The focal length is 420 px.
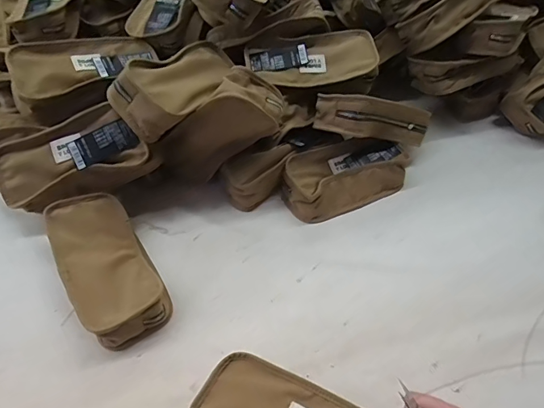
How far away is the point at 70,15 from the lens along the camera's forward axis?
0.67 metres

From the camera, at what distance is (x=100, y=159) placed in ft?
1.66

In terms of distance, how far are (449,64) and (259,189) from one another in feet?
1.19

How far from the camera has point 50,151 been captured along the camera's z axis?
1.699 ft

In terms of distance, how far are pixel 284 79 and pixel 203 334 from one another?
36.2 centimetres

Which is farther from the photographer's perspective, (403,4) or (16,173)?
(403,4)

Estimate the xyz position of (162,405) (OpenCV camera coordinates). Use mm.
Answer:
(-108, 199, 411)

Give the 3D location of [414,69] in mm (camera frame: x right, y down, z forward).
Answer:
(230, -217, 676)

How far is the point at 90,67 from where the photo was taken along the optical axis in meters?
0.58

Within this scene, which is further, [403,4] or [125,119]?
[403,4]

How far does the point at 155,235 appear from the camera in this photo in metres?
0.55

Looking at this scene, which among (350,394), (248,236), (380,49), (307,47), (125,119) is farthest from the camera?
(380,49)

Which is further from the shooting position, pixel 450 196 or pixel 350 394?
pixel 450 196

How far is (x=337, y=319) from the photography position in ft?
1.58

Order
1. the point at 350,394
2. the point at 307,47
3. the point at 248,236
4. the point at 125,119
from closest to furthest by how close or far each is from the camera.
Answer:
the point at 350,394
the point at 125,119
the point at 248,236
the point at 307,47

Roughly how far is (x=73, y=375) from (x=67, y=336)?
0.05 metres

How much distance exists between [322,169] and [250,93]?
17.4 cm

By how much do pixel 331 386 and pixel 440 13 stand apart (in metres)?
0.53

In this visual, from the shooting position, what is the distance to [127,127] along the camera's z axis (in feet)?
1.65

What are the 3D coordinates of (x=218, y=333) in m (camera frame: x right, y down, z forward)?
(-0.060, 0.146, 0.469)

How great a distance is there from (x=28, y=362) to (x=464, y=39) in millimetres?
723

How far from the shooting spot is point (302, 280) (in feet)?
1.70

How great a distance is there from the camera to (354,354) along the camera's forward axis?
0.46m
